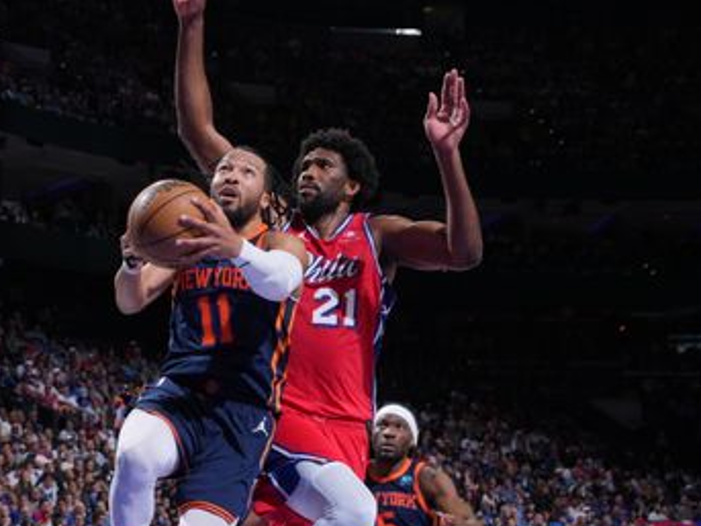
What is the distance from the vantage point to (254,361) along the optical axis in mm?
6728

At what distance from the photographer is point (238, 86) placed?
4068cm

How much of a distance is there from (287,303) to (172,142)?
99.7 feet

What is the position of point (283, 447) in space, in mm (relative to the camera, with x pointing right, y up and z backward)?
(-289, -791, -7077)

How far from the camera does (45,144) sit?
34.8 metres

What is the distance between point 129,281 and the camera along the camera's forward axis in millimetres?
6675

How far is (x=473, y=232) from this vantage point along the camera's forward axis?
23.9ft

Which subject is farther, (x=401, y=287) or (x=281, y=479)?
(x=401, y=287)

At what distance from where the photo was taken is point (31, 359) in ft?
102

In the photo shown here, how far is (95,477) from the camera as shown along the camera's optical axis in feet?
80.7

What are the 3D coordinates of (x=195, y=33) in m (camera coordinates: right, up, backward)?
(-0.69, 1.01, -7.34)

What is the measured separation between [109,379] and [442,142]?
2520 cm

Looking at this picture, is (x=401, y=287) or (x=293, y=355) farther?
(x=401, y=287)

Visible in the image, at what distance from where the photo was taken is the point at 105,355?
112ft

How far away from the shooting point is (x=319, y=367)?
7473mm

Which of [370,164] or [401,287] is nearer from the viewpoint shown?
[370,164]

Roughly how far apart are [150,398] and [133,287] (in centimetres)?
46

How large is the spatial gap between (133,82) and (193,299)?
32.1 m

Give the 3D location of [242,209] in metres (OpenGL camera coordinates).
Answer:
(-0.44, 0.21, -6.66)

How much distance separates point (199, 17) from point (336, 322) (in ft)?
4.93

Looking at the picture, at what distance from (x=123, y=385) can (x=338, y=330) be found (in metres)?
24.5
